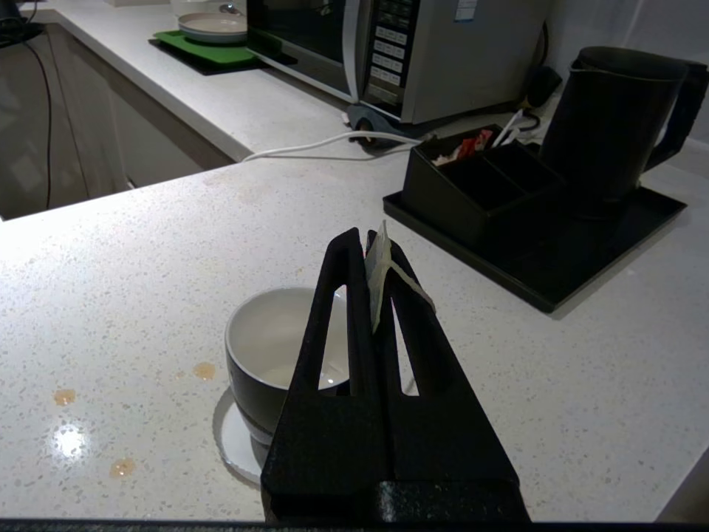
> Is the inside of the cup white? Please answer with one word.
Yes
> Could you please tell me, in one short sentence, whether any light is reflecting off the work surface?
Yes, a bright spot of light reflects off the surface at the lower left.
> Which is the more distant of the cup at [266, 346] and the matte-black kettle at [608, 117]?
the matte-black kettle
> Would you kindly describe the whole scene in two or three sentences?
A black two-fingered gripper reaches over a pale speckled counter, holding a small pale item with a string near a cup. Behind it are a black tray with a kettle and a divided box, along with a silver microwave. Some plates sit on a green mat farther back, and a few light brown drops are on the counter.
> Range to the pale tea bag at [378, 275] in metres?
0.107 metres
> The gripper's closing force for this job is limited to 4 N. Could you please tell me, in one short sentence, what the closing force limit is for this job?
The closing force limit is 4 N.
